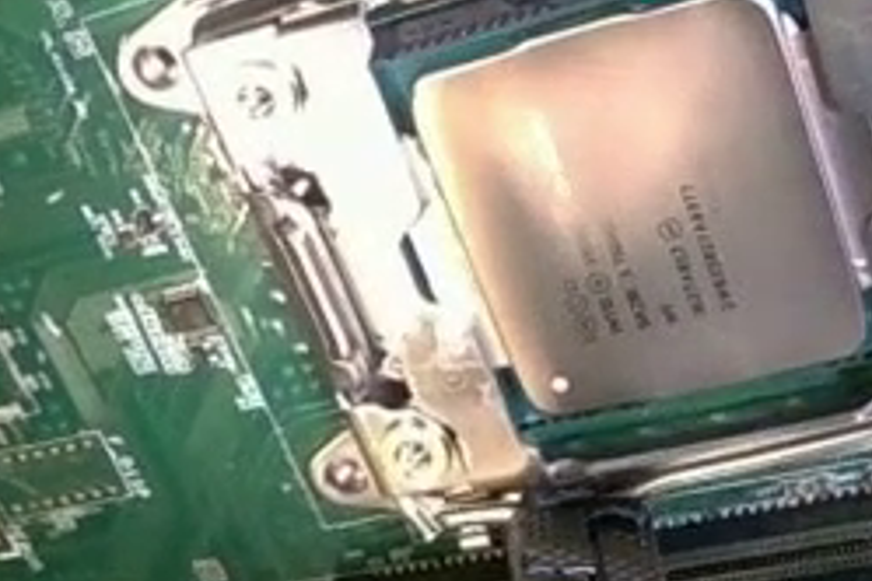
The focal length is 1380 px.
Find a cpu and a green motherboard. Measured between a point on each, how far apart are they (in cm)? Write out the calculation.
Cpu: at (646, 201), depth ≈ 13.8 cm
Green motherboard: at (57, 330), depth ≈ 17.0 cm
Gap in the image plane ≈ 7.1 cm
Depth gap = 17.0 − 13.8 = 3.2 cm
Straight-line distance = √(gap in the image plane² + depth gap²) = √(7.1² + 3.2²) = 7.8 cm
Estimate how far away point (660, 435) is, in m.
0.156
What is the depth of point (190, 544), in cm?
18.0
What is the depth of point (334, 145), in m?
0.144
